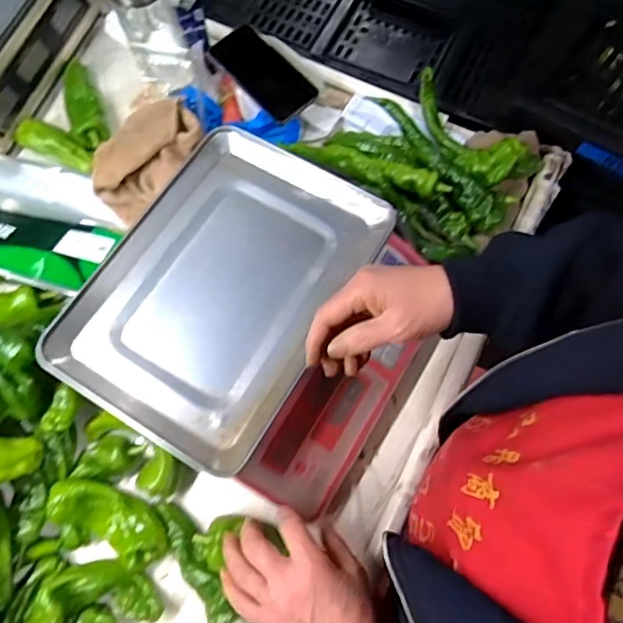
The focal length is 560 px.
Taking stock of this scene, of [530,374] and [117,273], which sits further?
[117,273]

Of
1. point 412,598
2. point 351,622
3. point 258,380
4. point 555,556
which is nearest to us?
point 555,556

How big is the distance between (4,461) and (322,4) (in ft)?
2.51

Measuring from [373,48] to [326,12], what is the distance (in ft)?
0.35

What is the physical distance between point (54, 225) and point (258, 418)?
0.39 metres

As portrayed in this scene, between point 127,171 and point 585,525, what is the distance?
1.955ft

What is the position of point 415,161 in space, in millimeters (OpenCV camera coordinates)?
(124, -178, 671)

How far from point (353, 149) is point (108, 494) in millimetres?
469

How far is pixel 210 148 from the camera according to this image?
634mm

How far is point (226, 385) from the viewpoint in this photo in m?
0.55

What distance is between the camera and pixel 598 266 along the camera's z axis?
412 millimetres

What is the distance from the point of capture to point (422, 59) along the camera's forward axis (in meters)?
0.81

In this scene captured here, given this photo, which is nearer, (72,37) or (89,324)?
(89,324)

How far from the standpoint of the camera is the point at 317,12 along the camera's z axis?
863 mm

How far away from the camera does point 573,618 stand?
250 millimetres

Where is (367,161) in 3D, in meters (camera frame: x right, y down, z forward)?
(0.065, -0.176, 0.662)

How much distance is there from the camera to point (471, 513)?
34.4cm

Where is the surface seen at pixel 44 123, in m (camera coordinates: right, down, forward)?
(-0.351, -0.247, 0.741)

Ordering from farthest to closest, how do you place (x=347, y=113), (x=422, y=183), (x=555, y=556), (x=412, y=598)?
(x=347, y=113) → (x=422, y=183) → (x=412, y=598) → (x=555, y=556)

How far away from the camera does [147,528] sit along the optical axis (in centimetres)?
55.9

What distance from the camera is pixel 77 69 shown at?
2.537 ft

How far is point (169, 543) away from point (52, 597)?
0.11 meters
